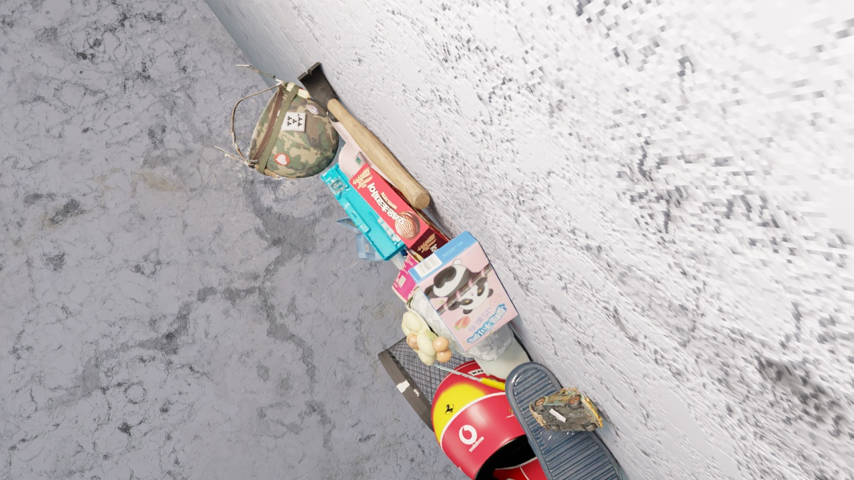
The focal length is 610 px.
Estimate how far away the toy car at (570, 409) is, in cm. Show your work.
Edge pixels: (529, 410), (597, 410)
Real size ≈ 8.8 cm
Apparent size = 597 - 529 = 68 px
Distance = focal length * real size / apparent size = 610 * 8.8 / 68 = 78.9 cm
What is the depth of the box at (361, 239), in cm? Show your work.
Edge pixels: (340, 218), (374, 261)
Real size ≈ 12.0 cm
Apparent size = sqrt((374 - 340)^2 + (261 - 218)^2) = 55 px
Distance = focal length * real size / apparent size = 610 * 12.0 / 55 = 133.1 cm
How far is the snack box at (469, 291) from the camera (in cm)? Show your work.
Edge pixels: (442, 246), (498, 329)
Real size ≈ 12.6 cm
Apparent size = sqrt((498 - 442)^2 + (329 - 246)^2) = 100 px
Distance = focal length * real size / apparent size = 610 * 12.6 / 100 = 76.9 cm
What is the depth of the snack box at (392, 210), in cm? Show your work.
Edge pixels: (356, 172), (435, 250)
Real size ≈ 15.3 cm
Apparent size = sqrt((435 - 356)^2 + (250 - 172)^2) = 111 px
Distance = focal length * real size / apparent size = 610 * 15.3 / 111 = 84.1 cm
